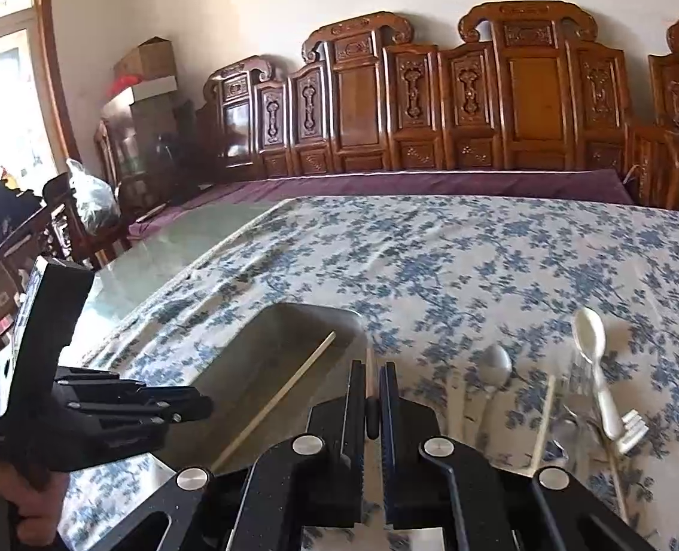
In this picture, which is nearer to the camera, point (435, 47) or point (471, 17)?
point (471, 17)

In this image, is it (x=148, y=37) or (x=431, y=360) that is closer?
(x=431, y=360)

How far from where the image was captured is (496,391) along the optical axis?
0.29 metres

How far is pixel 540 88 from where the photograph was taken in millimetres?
1025

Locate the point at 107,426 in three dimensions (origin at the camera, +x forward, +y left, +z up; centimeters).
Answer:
(15.2, 12.2, -7.7)

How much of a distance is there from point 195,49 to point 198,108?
368 mm

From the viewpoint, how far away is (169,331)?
1.584 feet

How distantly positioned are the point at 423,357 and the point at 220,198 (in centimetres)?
147.1

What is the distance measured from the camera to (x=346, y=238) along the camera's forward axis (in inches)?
24.65

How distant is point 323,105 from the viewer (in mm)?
1489

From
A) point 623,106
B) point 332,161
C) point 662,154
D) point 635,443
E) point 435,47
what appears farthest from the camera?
point 332,161

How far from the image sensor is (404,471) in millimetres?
72

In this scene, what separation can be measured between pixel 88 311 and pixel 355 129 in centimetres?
121.0

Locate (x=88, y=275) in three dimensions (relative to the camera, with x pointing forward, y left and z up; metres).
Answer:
(0.154, 0.127, 0.001)

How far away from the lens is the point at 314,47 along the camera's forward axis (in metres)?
1.41

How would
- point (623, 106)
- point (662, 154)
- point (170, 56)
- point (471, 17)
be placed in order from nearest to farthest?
1. point (662, 154)
2. point (623, 106)
3. point (471, 17)
4. point (170, 56)

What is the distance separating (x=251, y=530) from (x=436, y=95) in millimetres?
1433

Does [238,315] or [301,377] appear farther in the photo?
[238,315]

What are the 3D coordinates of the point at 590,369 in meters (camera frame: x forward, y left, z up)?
(0.273, -0.228, -0.086)

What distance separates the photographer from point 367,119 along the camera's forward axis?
140.7 centimetres

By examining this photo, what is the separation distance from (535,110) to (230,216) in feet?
3.46

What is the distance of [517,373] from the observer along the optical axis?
296mm

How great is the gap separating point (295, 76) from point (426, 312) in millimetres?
1500
